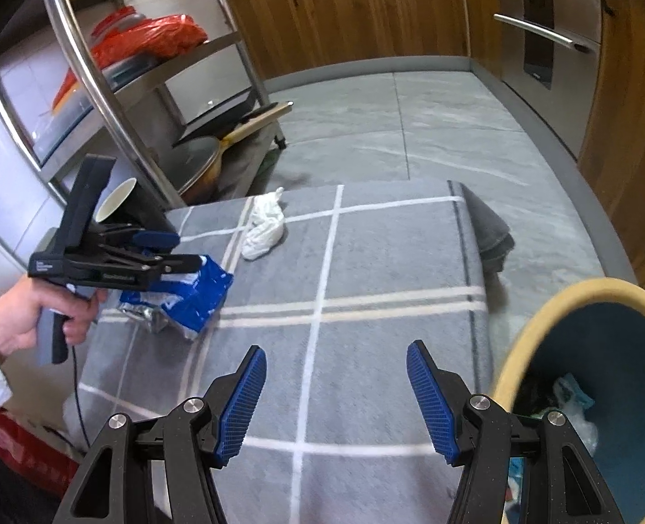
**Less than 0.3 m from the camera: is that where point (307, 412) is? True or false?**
true

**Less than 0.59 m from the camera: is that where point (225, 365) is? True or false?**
true

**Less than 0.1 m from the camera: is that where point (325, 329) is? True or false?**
false

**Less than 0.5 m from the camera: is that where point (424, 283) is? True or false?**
true

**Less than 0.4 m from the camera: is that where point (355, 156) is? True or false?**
false

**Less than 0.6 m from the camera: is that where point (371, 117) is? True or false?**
false

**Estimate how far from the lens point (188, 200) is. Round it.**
approximately 0.52 m

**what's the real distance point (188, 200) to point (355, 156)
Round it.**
approximately 0.50 m

